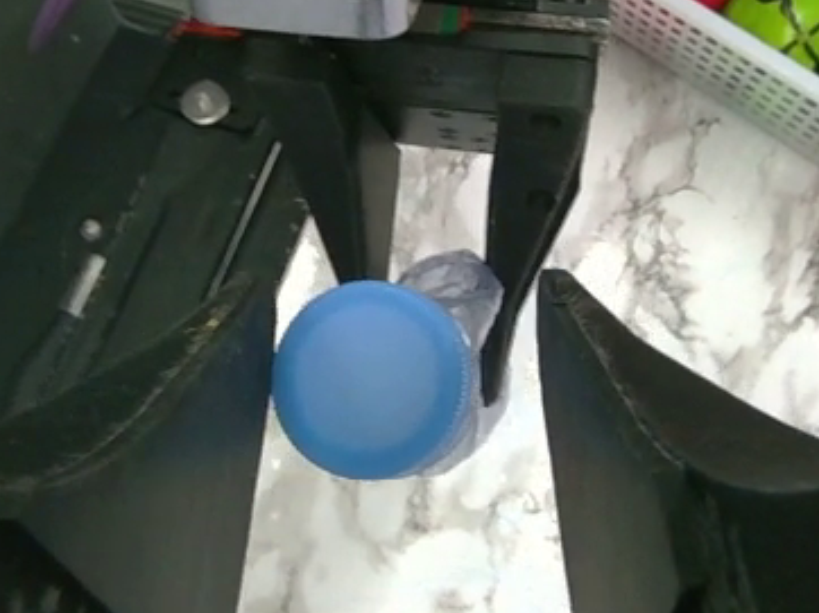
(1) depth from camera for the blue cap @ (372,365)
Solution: Estimated at 14.0 centimetres.
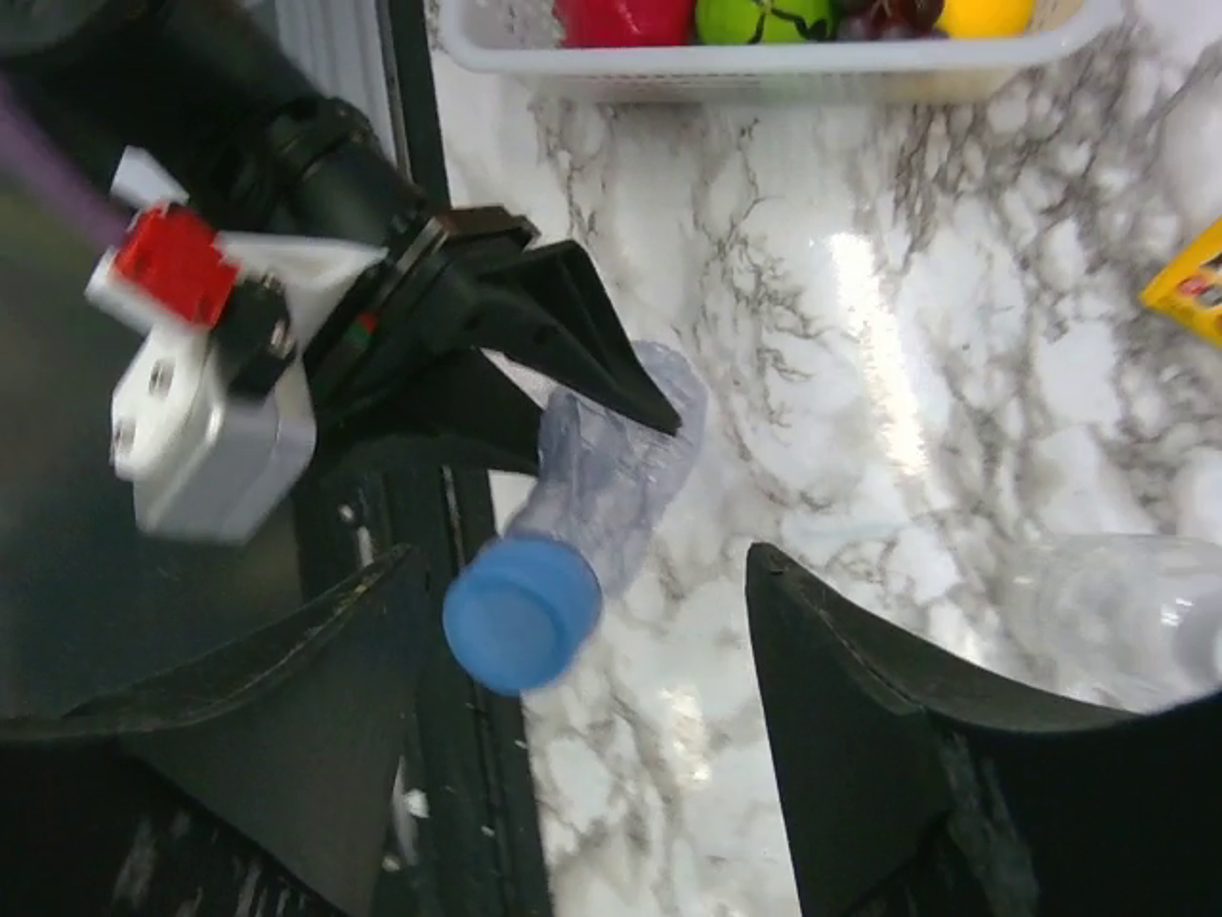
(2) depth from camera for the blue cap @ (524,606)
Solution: Estimated at 16.2 centimetres.
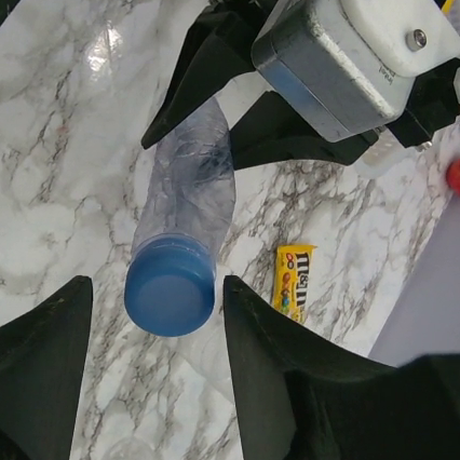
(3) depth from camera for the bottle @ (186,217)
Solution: Estimated at 18.3 centimetres.
